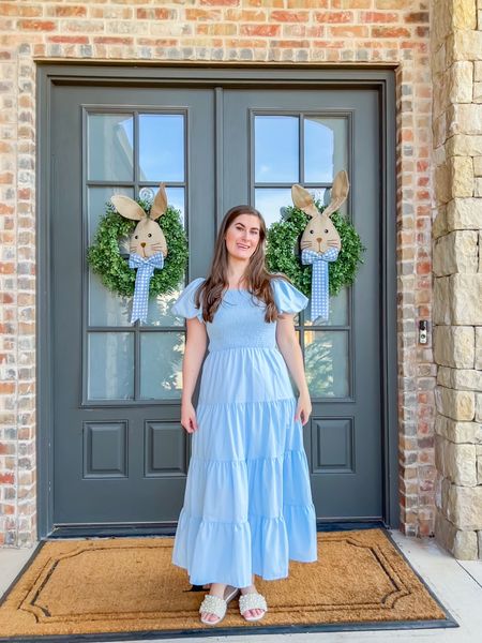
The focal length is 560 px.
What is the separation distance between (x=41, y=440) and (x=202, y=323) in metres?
1.40

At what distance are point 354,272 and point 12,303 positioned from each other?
1.98 meters

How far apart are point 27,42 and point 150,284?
152 centimetres

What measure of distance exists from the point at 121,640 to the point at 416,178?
9.16 feet

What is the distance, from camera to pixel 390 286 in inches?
133

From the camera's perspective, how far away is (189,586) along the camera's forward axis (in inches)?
106

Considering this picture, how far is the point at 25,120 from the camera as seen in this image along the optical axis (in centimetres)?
317

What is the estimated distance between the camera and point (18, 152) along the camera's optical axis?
317cm

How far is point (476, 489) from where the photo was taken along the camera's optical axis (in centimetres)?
294

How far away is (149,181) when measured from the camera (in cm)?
341

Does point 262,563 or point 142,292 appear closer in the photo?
point 262,563

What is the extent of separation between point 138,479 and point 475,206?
246 cm

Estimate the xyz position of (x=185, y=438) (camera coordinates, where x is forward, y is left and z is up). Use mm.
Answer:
(3400, 334, -709)

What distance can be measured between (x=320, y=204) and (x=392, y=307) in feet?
2.48

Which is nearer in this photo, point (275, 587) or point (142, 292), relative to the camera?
point (275, 587)

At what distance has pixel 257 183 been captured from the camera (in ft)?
11.3

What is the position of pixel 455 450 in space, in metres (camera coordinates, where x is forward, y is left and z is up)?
(2.96, -1.13, -0.68)

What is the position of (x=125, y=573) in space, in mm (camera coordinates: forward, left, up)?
(2824, 578, -1267)

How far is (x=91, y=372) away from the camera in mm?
3412

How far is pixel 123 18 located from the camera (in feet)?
10.5

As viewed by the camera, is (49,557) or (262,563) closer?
(262,563)
